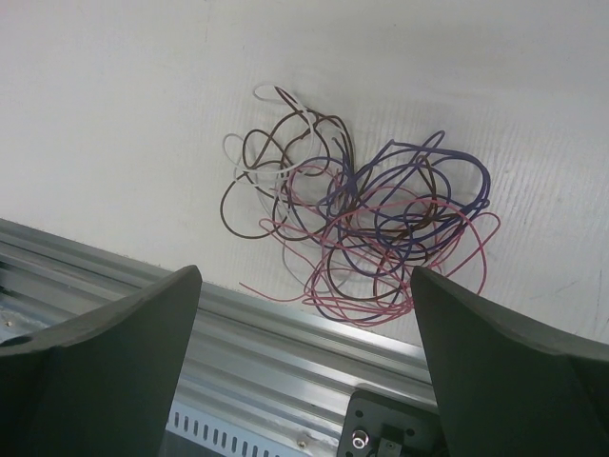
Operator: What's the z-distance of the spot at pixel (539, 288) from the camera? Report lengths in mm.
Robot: 246 mm
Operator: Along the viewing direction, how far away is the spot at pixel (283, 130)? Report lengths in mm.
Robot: 282 mm
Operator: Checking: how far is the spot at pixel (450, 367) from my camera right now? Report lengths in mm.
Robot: 109 mm
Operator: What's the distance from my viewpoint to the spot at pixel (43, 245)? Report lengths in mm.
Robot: 387 mm
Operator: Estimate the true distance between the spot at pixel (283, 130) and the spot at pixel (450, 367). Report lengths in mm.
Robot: 218 mm
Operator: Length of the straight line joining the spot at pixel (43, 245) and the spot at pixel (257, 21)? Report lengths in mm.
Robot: 315 mm
